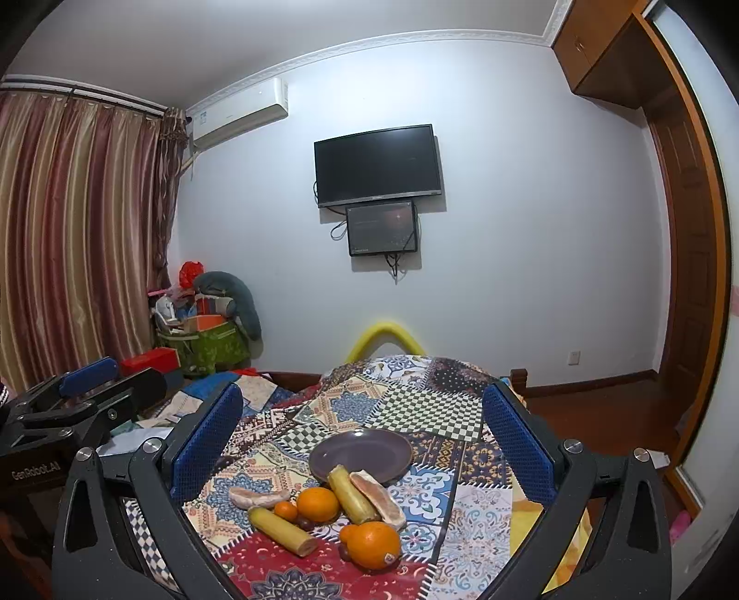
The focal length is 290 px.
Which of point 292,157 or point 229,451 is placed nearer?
point 229,451

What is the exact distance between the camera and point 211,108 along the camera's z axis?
1605 millimetres

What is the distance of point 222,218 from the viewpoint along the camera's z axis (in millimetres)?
1868

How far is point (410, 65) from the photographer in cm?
134.1

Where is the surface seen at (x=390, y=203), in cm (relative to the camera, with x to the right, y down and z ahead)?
(15.9, -56.6, 150.3)

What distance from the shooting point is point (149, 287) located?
5.559ft

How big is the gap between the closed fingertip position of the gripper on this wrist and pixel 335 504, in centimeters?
33.2

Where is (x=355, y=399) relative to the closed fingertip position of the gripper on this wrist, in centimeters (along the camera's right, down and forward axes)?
(-1.5, 21.2, 60.9)

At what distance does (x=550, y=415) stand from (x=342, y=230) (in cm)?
168.2

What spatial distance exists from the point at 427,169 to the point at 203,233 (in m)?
1.68

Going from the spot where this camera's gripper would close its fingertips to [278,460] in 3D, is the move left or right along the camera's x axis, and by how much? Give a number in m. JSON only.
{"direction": "left", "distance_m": 0.160}

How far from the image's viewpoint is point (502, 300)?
4.963ft

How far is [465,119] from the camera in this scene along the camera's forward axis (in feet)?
4.44

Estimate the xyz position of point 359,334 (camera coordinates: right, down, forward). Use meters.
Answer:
(-0.010, 0.178, 1.764)

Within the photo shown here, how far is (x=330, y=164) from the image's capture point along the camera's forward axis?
1.54 m

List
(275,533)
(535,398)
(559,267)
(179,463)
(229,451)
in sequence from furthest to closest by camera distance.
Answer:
(535,398), (559,267), (229,451), (275,533), (179,463)

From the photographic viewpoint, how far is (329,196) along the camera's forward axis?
1.58 m

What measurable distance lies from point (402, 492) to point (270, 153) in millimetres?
2002

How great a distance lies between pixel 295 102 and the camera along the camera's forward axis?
1574 mm

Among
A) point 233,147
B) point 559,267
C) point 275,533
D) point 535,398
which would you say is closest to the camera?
point 275,533

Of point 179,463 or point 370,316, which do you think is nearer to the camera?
point 179,463

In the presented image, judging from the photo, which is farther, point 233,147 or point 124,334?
point 233,147

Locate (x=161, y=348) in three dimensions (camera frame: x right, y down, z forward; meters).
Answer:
(-0.985, 0.211, 1.151)

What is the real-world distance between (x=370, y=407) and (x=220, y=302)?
145.5 cm

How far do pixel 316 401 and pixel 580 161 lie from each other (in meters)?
1.92

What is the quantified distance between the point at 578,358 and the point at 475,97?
1772 mm

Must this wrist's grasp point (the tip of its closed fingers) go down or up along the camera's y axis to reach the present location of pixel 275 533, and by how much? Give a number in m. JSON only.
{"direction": "down", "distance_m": 0.265}
